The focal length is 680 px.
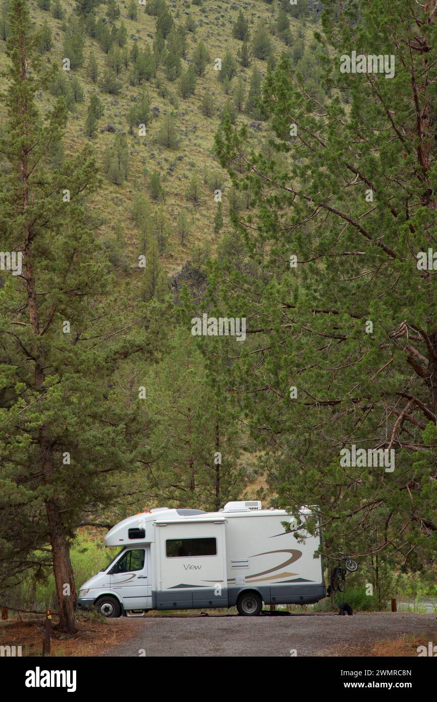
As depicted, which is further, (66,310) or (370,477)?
(66,310)

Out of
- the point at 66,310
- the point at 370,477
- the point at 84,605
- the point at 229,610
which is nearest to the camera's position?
the point at 370,477

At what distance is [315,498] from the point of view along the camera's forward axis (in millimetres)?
8906

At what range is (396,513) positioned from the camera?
930 cm

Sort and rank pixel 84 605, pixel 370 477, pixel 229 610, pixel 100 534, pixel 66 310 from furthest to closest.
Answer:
1. pixel 100 534
2. pixel 229 610
3. pixel 84 605
4. pixel 66 310
5. pixel 370 477

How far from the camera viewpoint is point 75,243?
12.4 meters

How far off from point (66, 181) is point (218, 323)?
4.73 metres

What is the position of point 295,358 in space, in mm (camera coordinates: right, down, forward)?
(1025, 97, 9062)

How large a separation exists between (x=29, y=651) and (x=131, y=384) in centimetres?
1060

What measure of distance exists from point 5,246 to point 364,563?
12.6 meters

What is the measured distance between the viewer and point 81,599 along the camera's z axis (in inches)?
669

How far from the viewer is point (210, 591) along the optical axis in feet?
55.2

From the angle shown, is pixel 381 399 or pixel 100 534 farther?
pixel 100 534

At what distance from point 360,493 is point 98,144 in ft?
199

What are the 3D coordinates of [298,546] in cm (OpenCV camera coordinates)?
(202, 493, 1719)

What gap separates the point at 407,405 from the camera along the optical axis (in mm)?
9539

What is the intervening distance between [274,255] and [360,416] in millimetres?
2747

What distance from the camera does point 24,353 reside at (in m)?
12.5

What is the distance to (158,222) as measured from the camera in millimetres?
53500

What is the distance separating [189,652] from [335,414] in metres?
4.99

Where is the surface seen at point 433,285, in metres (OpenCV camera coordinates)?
(2.69, -0.82, 8.52)

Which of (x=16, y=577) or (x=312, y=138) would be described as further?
(x=16, y=577)

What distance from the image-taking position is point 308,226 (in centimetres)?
1051
